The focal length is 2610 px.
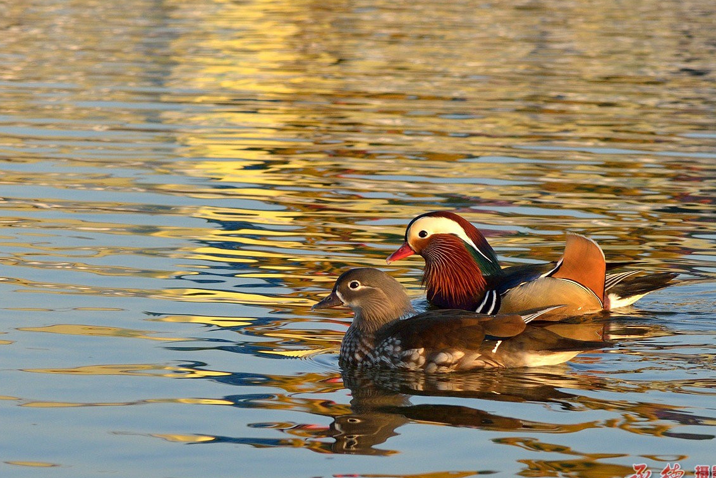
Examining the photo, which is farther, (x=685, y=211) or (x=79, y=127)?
(x=79, y=127)

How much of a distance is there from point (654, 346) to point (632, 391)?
215 cm

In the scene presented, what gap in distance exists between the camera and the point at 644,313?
784 inches

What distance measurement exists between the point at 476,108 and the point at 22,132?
8531 millimetres

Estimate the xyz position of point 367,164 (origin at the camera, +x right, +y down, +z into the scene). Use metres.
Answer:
(0.12, -0.91, 31.65)

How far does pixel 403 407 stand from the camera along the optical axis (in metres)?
15.3

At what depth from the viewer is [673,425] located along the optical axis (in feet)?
46.9

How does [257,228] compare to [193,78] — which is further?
[193,78]

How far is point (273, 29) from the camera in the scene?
64744 millimetres

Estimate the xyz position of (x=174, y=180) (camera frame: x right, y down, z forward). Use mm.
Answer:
(-2075, -658, 29511)

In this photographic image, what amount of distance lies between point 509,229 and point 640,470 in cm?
1201

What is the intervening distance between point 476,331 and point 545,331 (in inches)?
18.5

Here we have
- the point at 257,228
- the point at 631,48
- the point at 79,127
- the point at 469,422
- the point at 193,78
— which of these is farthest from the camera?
the point at 631,48

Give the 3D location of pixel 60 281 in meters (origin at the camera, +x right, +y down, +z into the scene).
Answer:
(-2.38, 0.34, 20.81)

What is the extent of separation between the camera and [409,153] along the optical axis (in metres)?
33.4

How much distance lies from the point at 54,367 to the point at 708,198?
500 inches

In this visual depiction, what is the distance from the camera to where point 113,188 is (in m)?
28.3

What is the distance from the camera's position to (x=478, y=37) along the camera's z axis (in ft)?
205

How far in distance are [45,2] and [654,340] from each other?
193 feet

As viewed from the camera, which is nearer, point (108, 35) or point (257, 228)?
point (257, 228)

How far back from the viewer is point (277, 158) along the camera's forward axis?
107 feet

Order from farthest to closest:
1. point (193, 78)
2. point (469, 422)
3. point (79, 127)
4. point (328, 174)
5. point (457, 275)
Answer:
1. point (193, 78)
2. point (79, 127)
3. point (328, 174)
4. point (457, 275)
5. point (469, 422)

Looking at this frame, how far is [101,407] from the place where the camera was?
593 inches
